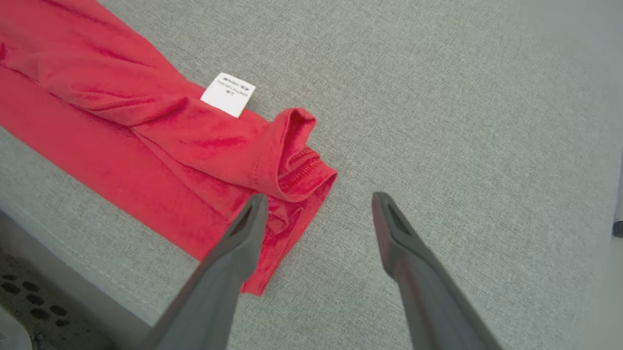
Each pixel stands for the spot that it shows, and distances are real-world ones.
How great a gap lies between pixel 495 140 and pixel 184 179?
249mm

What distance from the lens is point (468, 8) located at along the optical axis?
0.275 metres

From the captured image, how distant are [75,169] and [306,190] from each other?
0.530 feet

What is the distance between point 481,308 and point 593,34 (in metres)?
0.369

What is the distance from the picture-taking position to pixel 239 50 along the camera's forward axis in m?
0.214

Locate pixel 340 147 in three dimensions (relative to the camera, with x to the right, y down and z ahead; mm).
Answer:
(22, -21, 203)

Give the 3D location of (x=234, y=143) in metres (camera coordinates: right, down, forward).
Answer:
(-0.049, -0.019, 0.166)

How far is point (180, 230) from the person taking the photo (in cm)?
17.5

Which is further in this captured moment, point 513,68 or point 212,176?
point 513,68

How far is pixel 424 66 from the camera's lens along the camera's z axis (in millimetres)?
236

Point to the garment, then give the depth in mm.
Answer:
(100,94), 165 mm

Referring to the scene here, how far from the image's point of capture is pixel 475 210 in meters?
0.205

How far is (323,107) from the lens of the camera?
8.26 inches

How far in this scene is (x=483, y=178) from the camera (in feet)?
0.704

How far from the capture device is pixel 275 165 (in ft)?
0.449

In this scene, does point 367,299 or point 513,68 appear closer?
point 367,299

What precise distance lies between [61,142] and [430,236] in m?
0.271

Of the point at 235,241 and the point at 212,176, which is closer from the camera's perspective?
the point at 235,241
